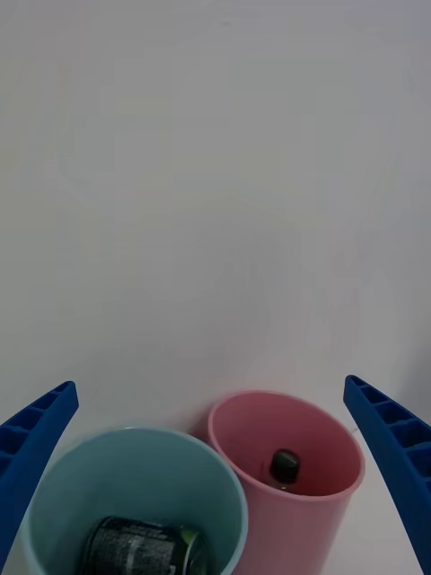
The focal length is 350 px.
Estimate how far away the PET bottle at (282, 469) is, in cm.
42.2
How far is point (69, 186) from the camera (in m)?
0.260
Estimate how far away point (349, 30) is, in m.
0.396
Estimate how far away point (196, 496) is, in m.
0.330
